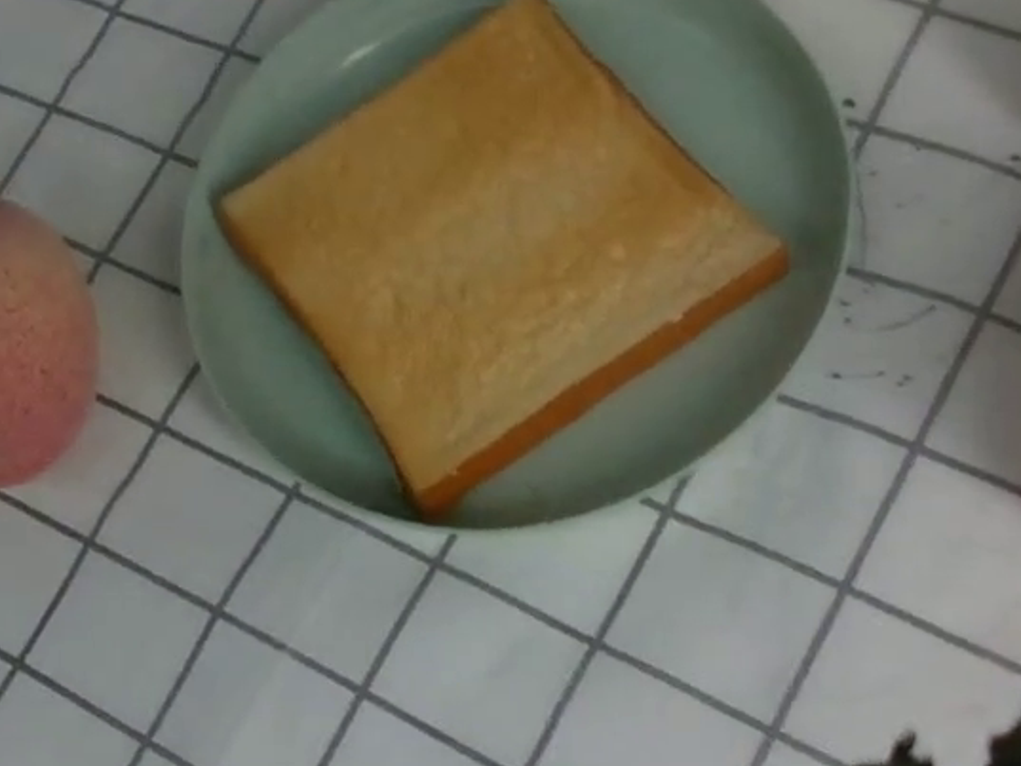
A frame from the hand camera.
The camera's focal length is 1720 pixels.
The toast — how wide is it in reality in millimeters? Just about 110mm.
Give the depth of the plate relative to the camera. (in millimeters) 494mm or so.
